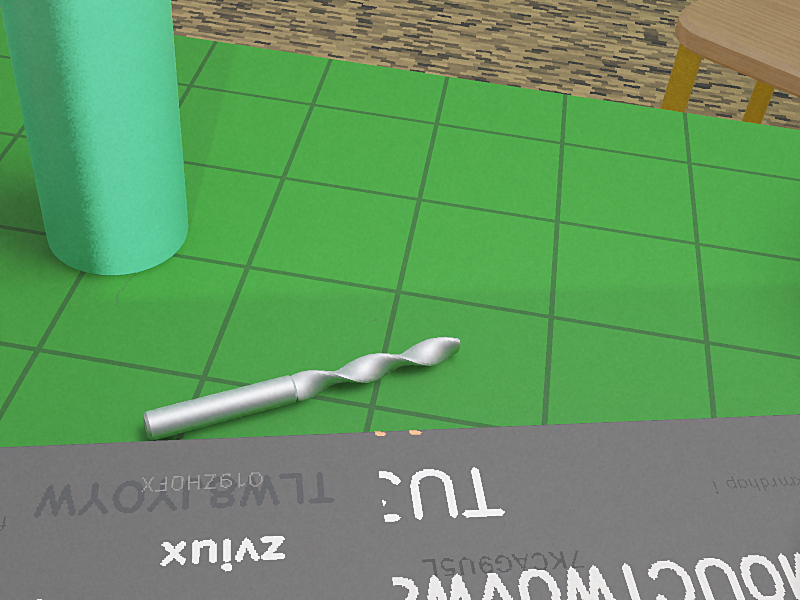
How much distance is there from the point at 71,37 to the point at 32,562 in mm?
104

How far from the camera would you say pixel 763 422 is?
0.176 meters

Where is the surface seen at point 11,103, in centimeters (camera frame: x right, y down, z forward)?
(-11.1, -5.6, 29.2)

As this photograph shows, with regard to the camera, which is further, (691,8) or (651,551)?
(691,8)

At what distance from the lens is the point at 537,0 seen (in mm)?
2101

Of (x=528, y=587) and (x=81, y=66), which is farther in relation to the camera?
(x=81, y=66)

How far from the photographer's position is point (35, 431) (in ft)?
0.684

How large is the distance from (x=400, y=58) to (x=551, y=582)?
1.806 meters

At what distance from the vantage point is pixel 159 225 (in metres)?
0.239

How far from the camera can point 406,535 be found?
6.06 inches

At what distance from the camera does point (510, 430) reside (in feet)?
0.559

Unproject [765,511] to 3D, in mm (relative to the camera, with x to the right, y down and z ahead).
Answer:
(58, 34, 163)

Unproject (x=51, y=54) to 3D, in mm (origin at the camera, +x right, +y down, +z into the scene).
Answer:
(-69, -49, 202)

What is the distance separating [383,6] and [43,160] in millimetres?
1888

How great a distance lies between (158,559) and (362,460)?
1.38 inches

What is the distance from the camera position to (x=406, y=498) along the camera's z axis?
0.159 m

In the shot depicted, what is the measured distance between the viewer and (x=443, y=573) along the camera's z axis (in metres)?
0.150

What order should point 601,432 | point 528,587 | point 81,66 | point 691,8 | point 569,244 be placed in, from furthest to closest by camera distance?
point 691,8 → point 569,244 → point 81,66 → point 601,432 → point 528,587

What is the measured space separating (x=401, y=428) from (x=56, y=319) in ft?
0.271

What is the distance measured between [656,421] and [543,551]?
0.114 ft

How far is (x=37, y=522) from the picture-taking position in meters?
0.150

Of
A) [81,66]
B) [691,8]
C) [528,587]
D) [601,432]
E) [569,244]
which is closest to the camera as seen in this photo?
[528,587]
